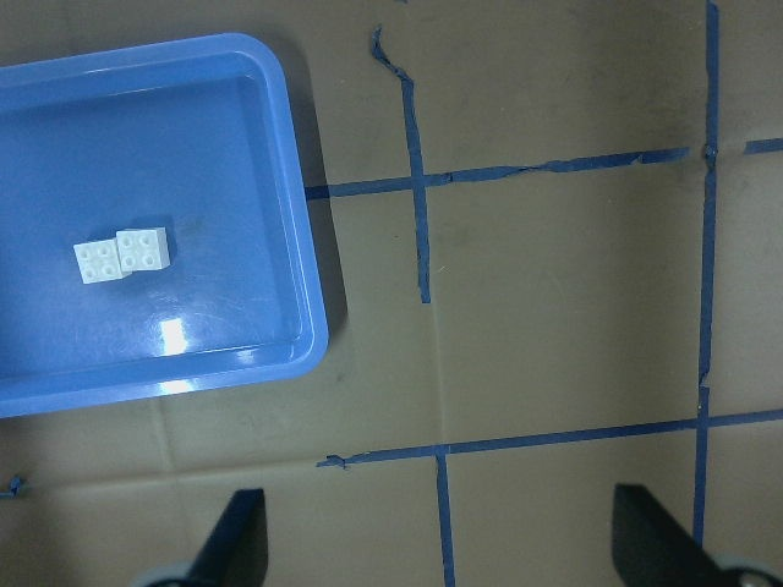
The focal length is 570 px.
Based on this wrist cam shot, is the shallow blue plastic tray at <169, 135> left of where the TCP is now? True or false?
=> True.
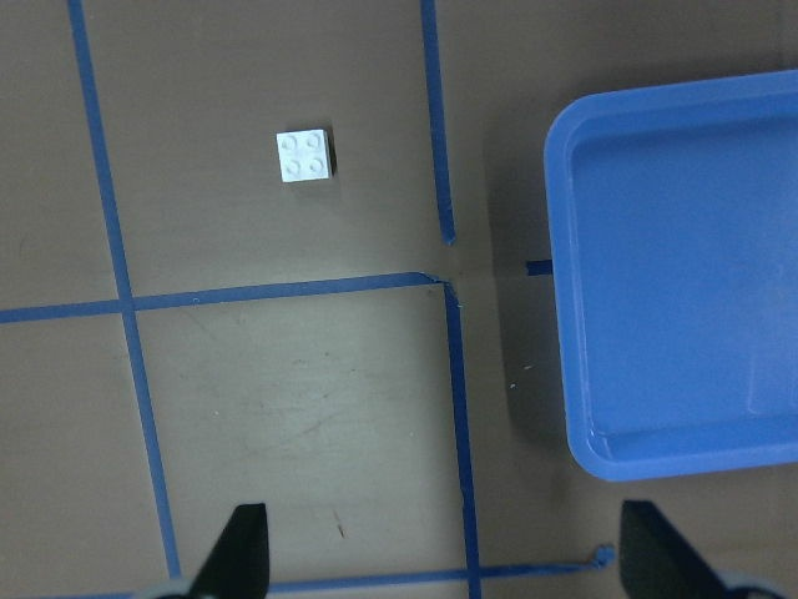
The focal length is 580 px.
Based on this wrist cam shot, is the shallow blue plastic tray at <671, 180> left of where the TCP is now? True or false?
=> False.
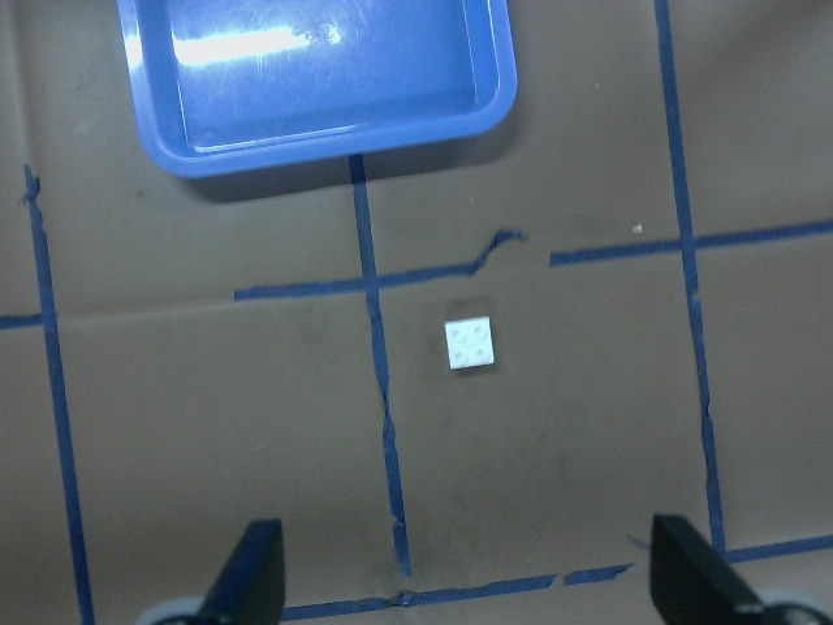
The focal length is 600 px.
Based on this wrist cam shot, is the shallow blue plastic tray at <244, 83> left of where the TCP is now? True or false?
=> True.
